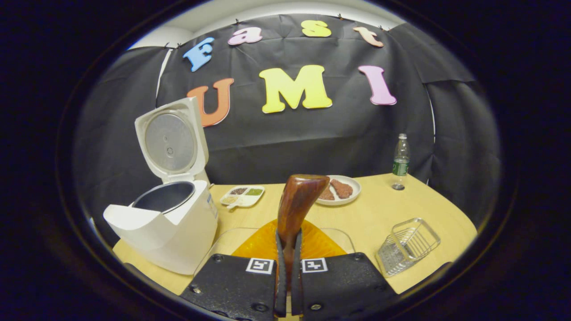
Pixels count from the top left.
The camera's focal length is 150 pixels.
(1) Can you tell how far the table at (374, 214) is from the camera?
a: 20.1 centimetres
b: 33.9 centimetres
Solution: b
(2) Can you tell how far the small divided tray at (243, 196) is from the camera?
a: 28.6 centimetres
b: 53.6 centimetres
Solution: b
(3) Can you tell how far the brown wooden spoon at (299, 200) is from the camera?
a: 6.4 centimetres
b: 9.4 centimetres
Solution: b
